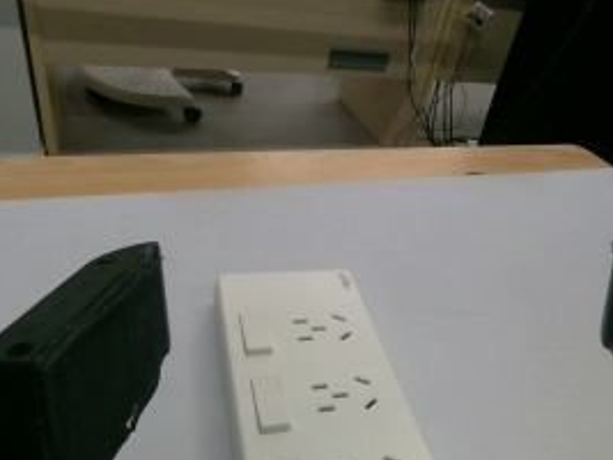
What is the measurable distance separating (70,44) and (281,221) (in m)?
1.154

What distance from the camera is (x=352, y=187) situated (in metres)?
0.458

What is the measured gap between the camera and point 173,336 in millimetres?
291

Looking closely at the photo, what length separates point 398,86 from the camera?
1817 millimetres

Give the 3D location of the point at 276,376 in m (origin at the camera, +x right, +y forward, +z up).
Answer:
(-0.015, 0.251, -0.073)

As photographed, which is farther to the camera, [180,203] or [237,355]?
[180,203]

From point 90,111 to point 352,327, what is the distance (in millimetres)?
1767

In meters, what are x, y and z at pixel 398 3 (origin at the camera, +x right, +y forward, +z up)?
(0.279, 1.492, 0.683)

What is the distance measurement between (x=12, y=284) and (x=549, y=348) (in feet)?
1.135

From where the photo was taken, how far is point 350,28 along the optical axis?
4.907ft

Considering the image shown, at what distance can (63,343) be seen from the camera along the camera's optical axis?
6.4 centimetres

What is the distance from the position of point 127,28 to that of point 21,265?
116.6 centimetres

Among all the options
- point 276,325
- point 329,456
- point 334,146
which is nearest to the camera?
point 329,456

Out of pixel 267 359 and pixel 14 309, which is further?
pixel 14 309

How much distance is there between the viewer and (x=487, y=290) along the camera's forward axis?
1.216 ft

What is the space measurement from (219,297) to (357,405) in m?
0.101

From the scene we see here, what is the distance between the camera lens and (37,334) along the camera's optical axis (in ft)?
0.214

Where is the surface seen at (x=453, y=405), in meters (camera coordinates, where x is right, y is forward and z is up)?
(0.085, 0.282, -0.101)

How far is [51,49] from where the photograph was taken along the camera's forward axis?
4.194 feet

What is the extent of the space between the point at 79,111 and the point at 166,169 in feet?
4.955

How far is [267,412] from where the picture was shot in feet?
0.757

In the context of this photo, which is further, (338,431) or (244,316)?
(244,316)

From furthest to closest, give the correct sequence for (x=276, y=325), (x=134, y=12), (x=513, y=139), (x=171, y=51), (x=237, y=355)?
(x=513, y=139) → (x=171, y=51) → (x=134, y=12) → (x=276, y=325) → (x=237, y=355)
